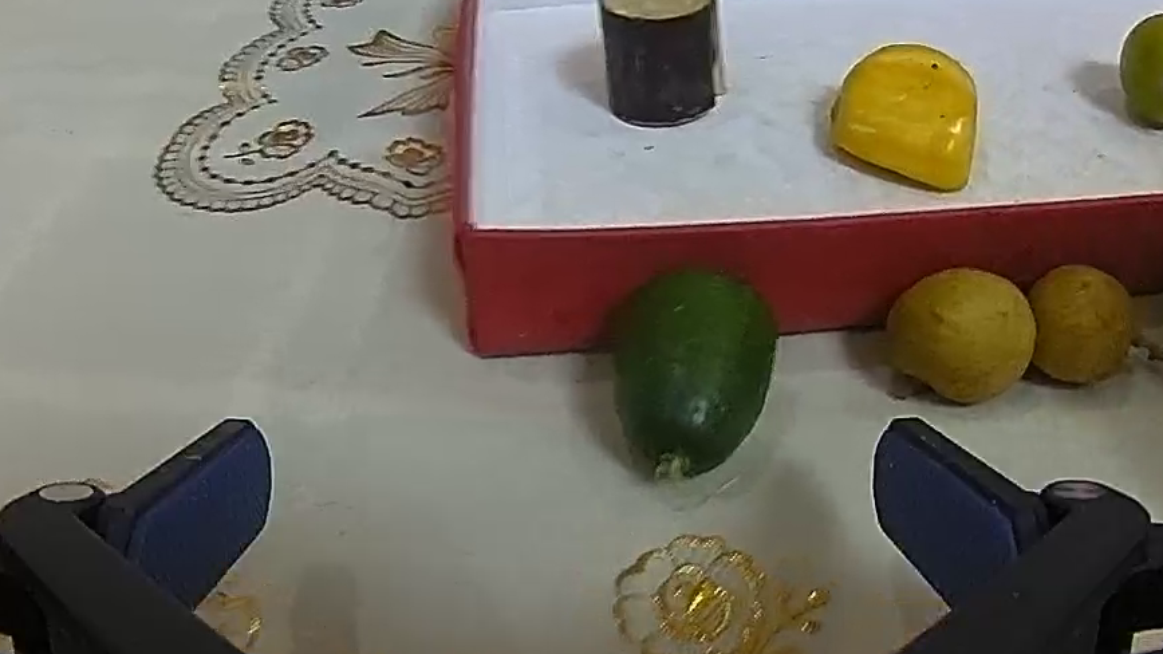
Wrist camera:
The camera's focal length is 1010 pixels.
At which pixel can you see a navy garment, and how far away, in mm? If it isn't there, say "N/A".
N/A
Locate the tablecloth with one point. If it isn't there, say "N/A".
(48, 158)
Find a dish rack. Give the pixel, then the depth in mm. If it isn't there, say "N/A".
N/A
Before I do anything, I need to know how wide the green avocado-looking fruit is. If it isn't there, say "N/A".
Approximately 31 mm.
